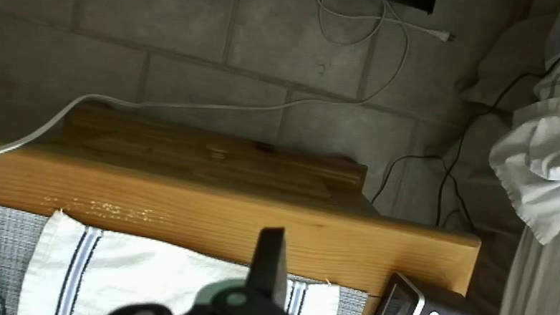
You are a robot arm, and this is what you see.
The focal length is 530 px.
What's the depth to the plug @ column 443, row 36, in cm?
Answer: 116.4
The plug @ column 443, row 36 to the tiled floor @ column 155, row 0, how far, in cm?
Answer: 62.9
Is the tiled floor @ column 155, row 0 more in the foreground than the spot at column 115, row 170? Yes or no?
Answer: no
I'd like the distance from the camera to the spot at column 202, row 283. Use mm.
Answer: 560
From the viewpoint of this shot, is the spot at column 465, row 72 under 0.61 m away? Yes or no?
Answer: no
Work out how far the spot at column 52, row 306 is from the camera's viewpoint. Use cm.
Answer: 56.3
